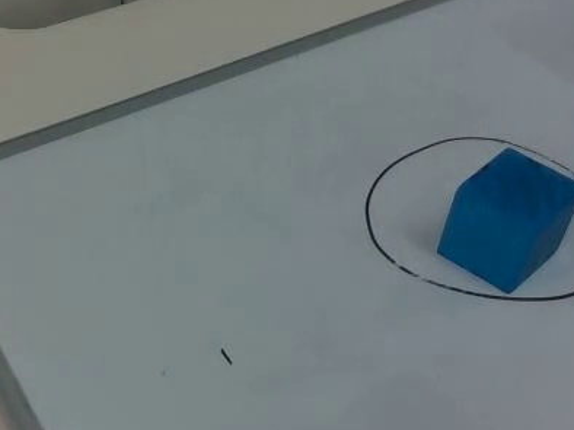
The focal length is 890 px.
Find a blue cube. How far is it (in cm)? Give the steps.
Pixel: (512, 210)
Opposite edges: (478, 276), (536, 162)
Size in the image = √((536 − 478)² + (276 − 162)²) = 128 px
True size ≈ 6.8 cm
Depth = focal length × true size / size in the image = 890 × 6.8 / 128 = 47.3 cm
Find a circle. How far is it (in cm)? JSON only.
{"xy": [411, 193], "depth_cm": 56.5}
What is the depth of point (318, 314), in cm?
50.5
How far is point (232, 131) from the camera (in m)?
0.615
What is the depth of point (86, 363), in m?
0.490
